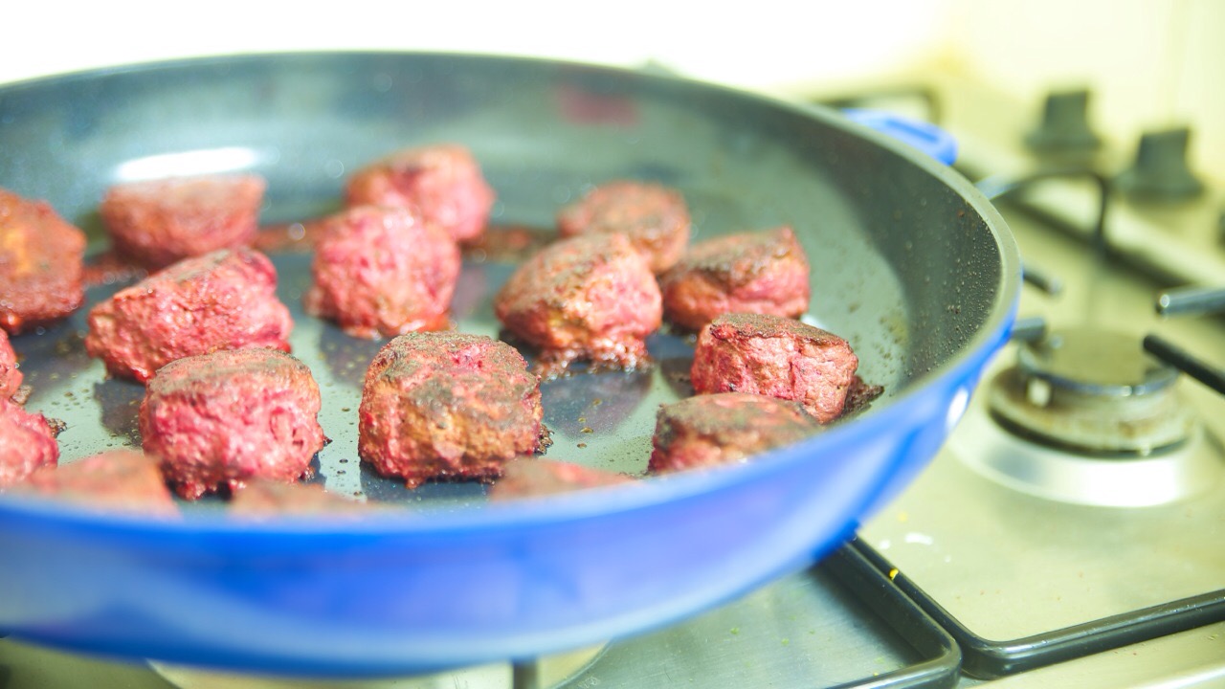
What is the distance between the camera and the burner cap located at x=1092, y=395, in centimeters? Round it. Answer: Maybe 49 cm.
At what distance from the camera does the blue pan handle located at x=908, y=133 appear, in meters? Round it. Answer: That's 0.56 m.
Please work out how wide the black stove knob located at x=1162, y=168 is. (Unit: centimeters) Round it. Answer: Something like 3 cm.
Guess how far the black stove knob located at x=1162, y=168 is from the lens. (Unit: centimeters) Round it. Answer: Approximately 64 cm.
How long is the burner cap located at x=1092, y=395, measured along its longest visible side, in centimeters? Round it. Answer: 6 cm end to end.
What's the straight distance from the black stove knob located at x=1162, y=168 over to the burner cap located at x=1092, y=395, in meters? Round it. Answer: ~0.18 m
